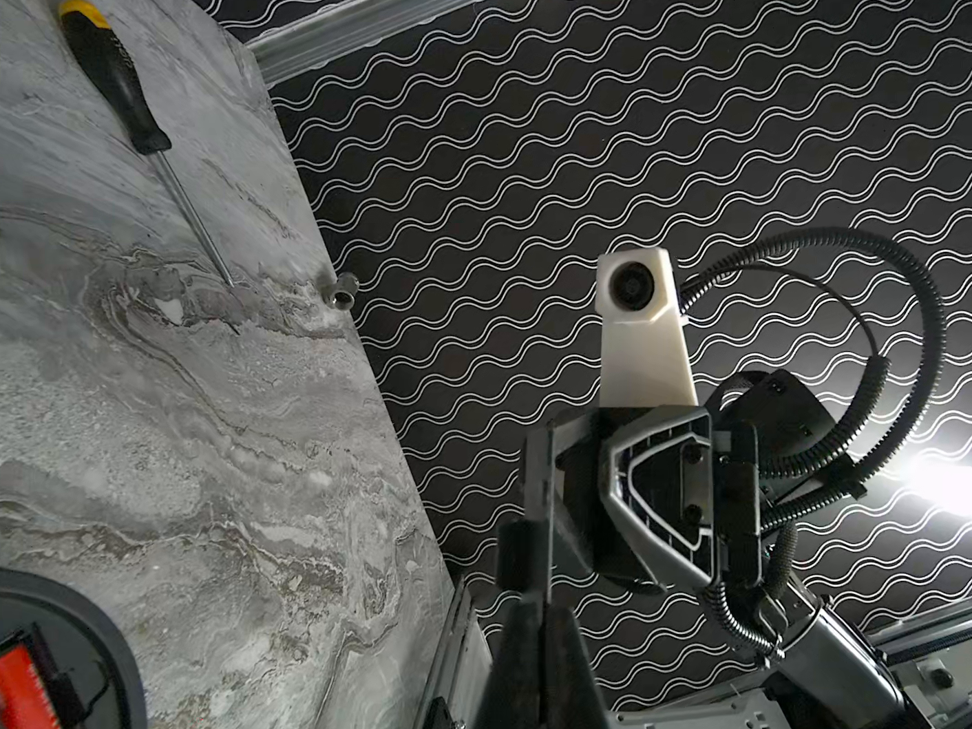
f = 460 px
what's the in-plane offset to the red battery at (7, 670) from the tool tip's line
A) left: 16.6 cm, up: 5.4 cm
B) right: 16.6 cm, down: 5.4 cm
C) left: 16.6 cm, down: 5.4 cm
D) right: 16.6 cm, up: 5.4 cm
C) left: 16.6 cm, down: 5.4 cm
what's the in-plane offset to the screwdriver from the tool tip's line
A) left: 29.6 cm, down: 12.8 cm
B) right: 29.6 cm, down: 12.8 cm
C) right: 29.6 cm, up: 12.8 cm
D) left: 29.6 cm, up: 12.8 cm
D) left: 29.6 cm, up: 12.8 cm
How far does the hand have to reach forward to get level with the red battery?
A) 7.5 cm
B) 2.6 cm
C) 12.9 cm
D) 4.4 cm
B) 2.6 cm
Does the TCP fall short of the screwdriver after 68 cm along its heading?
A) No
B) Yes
A) No
